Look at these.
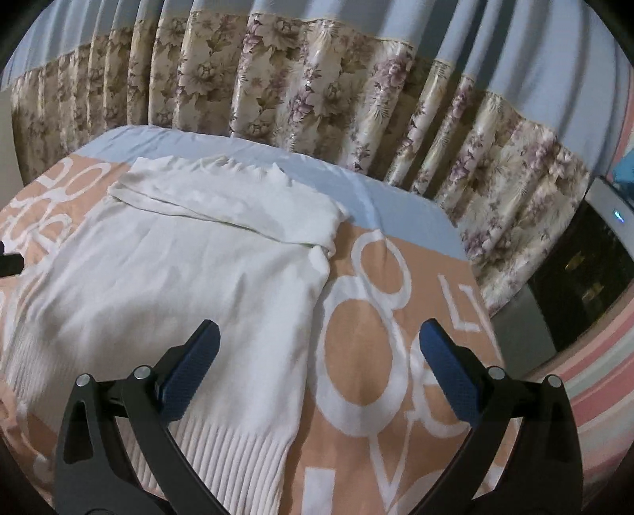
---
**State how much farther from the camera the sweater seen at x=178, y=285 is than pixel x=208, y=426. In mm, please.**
87 mm

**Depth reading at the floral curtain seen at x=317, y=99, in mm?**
606 mm

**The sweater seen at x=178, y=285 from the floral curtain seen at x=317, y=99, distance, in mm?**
624 mm

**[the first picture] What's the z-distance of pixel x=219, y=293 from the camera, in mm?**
244 mm

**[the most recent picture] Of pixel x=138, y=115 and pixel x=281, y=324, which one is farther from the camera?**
pixel x=138, y=115

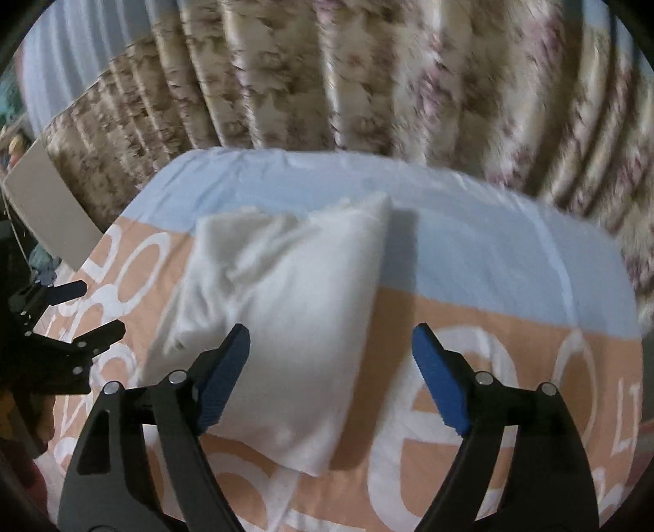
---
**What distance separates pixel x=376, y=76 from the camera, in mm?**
462 mm

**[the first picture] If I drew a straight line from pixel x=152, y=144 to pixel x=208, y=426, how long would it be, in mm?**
602 mm

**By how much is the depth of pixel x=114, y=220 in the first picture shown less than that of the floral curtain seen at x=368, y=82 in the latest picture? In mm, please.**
205 mm

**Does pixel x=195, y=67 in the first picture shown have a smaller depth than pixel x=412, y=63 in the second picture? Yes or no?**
no

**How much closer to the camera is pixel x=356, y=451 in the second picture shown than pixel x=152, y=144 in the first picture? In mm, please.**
293 mm

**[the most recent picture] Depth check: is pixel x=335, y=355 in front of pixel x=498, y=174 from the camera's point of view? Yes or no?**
yes

